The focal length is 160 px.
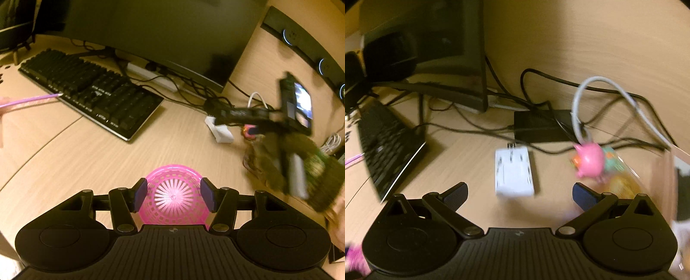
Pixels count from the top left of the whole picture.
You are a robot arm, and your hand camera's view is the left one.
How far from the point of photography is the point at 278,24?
297 mm

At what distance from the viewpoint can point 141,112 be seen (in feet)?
0.972

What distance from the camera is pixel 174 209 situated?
0.437 ft

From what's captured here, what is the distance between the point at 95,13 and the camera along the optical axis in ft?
1.010

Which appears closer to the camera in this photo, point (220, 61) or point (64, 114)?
point (64, 114)

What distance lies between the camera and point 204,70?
13.08 inches

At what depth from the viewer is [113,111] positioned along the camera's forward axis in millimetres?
269

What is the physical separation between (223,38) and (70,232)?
1.245 ft

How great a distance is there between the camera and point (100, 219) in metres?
0.168

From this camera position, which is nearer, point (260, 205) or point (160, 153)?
point (260, 205)

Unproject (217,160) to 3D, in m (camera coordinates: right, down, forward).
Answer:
(0.091, 0.047, 0.334)

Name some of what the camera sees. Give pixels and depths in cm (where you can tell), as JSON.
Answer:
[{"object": "black keyboard", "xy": [90, 92], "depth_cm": 28.5}, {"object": "pink lattice basket", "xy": [173, 194], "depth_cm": 13.8}, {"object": "dark monitor", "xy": [155, 32], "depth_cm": 31.3}, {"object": "thin pink stick", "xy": [30, 100]}, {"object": "wooden counter", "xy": [90, 159], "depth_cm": 22.6}]

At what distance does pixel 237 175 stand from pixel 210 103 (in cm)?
22.5

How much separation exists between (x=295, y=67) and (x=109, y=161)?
55.5cm

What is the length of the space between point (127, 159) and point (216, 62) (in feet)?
0.886

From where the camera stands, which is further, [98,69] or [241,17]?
[98,69]

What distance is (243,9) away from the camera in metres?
0.238

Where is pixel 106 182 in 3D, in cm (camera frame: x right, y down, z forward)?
(-9.8, 6.3, 21.1)
